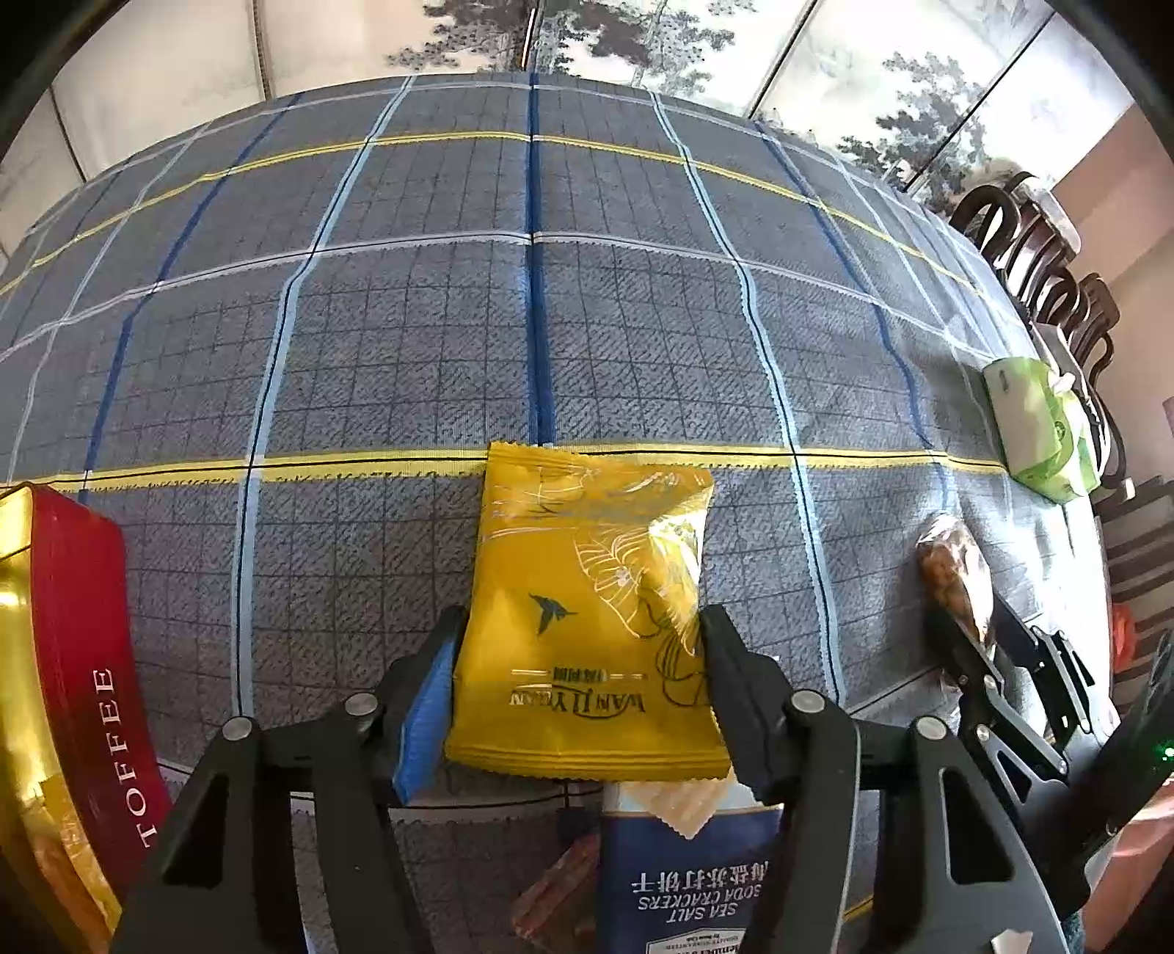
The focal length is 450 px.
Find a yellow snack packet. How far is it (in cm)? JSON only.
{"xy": [587, 624], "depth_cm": 10.4}
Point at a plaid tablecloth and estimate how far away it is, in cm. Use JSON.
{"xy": [412, 330], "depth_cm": 15.2}
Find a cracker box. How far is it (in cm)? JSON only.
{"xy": [682, 873], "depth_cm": 8.1}
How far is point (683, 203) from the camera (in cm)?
21.2
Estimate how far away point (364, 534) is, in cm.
12.7
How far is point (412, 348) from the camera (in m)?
0.149
